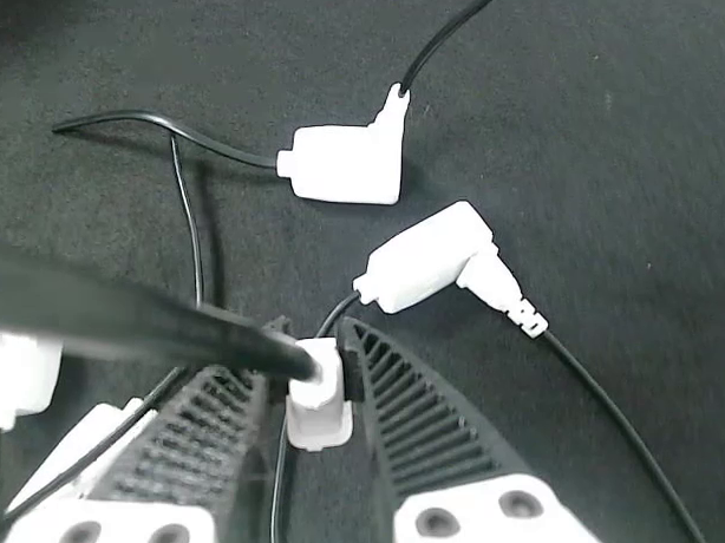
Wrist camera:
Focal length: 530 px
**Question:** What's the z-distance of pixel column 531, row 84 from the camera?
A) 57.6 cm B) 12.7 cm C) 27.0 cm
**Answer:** C

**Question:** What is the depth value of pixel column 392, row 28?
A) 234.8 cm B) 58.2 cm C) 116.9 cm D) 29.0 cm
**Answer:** D

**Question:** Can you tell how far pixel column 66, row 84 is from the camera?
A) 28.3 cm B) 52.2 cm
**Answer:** A

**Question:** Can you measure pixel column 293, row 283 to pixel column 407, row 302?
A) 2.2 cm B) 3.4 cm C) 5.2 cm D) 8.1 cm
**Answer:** C

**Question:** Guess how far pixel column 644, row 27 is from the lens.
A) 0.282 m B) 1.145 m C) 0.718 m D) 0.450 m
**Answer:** A

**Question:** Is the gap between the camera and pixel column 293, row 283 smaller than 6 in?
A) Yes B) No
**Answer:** B

